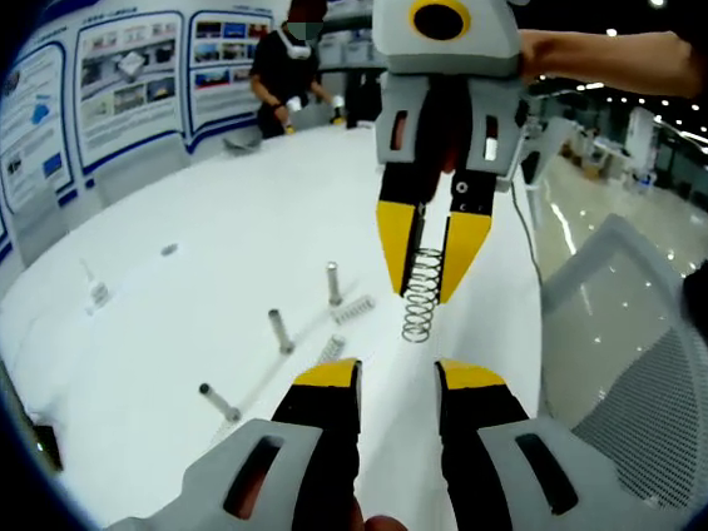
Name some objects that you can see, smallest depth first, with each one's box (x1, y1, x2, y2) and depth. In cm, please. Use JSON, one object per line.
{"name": "metal cylinder", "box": [199, 383, 241, 422], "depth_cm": 15.8}
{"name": "metal cylinder", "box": [268, 309, 294, 354], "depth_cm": 23.5}
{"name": "metal cylinder", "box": [327, 262, 343, 307], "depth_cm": 30.2}

